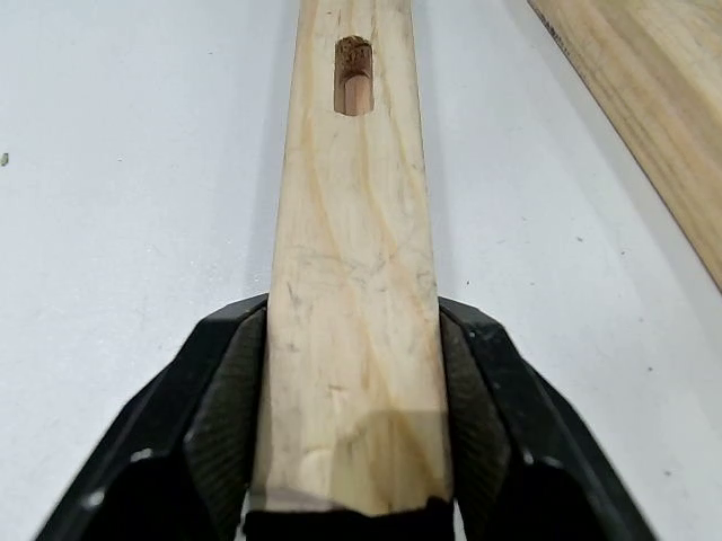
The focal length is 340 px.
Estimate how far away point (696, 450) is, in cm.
9.3
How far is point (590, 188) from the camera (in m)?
0.127
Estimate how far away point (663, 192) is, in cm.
12.5
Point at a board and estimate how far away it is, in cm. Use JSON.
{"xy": [354, 431], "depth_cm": 6.8}
